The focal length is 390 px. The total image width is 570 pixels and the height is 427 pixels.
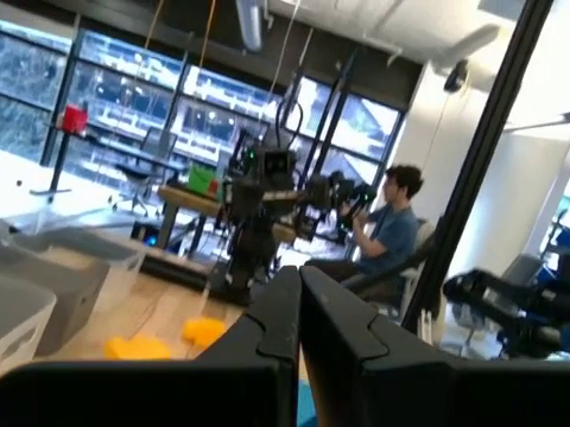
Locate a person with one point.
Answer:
(390, 231)

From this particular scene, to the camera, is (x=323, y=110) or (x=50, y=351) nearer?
(x=50, y=351)

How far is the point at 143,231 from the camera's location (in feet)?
8.44

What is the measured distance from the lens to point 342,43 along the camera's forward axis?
4.10m

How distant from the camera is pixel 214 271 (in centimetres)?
82.4

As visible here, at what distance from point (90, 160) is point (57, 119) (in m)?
0.60

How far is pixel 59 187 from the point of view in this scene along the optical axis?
4.17 metres

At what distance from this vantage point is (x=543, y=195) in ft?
11.52

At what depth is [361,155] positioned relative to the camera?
164.47 inches

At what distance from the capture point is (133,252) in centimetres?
73.3

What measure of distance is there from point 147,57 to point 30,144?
169.5 cm

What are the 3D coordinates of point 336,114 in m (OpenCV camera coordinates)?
(0.515, -1.000, 3.917)

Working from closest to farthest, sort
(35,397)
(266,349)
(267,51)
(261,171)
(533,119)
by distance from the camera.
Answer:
1. (35,397)
2. (266,349)
3. (261,171)
4. (533,119)
5. (267,51)

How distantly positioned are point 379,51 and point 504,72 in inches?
146.69

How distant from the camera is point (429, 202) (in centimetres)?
406.5

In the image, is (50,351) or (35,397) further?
(50,351)

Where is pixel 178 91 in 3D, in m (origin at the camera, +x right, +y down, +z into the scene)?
(-1.166, -1.331, 4.159)

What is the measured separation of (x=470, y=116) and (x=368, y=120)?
39.69 inches
